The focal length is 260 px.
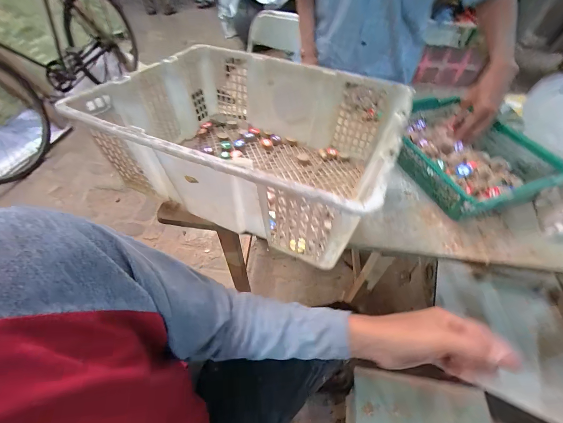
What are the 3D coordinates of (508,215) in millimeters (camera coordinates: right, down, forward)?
(406, 7, 466)

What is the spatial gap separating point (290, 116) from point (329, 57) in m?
0.29

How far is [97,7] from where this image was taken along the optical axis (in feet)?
6.18

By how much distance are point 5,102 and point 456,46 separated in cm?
310.9

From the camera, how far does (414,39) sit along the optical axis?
72.4cm

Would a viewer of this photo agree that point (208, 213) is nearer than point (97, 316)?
No

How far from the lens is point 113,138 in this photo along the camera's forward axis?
374 millimetres

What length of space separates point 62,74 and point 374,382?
2.35 metres

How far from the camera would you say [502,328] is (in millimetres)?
863

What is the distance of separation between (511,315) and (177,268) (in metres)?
1.09

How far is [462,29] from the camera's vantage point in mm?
1919

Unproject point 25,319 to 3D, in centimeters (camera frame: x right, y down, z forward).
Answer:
(-14.8, 6.2, 15.0)

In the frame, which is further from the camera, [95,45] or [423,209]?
[95,45]

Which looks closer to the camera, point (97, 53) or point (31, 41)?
point (31, 41)

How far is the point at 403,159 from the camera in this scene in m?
0.53

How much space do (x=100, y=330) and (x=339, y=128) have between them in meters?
0.53

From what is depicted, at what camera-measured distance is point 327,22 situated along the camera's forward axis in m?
0.66

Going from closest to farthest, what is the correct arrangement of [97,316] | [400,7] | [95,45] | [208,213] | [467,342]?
1. [97,316]
2. [467,342]
3. [208,213]
4. [400,7]
5. [95,45]

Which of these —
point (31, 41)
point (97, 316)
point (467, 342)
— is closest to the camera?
point (97, 316)

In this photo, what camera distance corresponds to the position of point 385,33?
0.69m

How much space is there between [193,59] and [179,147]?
0.39 m

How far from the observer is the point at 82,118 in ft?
1.18

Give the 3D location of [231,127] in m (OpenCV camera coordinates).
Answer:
(-0.125, -0.210, 0.651)
